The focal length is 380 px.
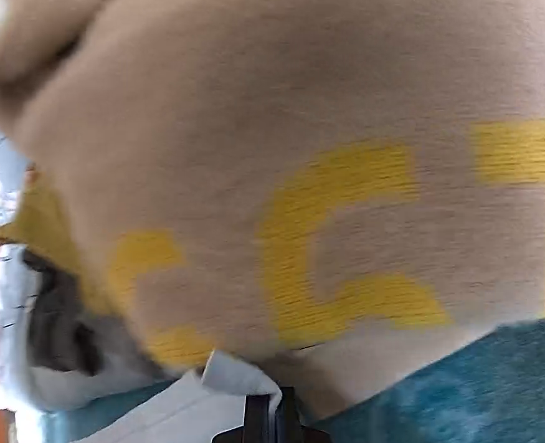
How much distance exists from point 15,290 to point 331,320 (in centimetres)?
65.7

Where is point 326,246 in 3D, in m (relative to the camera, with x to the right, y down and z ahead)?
(0.015, 0.007, 0.109)

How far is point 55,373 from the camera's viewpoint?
35.5cm

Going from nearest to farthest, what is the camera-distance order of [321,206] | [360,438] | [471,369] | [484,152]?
[484,152]
[321,206]
[471,369]
[360,438]

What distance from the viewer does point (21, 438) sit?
61.8cm

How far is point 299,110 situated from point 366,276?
1.99 inches

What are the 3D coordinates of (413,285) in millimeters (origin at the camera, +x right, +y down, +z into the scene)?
(41, 17, 105)

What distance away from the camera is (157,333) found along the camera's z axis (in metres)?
0.139

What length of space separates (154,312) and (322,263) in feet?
0.221

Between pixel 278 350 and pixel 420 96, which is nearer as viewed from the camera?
pixel 420 96

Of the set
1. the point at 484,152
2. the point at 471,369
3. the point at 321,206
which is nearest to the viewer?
the point at 484,152

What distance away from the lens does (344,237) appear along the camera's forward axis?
0.107m

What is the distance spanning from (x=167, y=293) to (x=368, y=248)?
0.072 meters

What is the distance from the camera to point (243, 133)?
10.6cm

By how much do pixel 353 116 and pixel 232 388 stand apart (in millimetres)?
96

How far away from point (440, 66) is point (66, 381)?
0.404 m

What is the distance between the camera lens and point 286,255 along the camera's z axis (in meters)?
0.114

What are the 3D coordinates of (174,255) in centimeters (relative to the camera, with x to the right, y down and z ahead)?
(-3.3, 1.1, 12.5)

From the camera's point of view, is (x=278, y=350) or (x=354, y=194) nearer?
(x=354, y=194)

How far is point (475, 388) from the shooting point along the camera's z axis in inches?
4.84

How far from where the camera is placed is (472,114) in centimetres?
8.4

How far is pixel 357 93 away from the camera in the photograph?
3.71 inches

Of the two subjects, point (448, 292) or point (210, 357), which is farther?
point (210, 357)
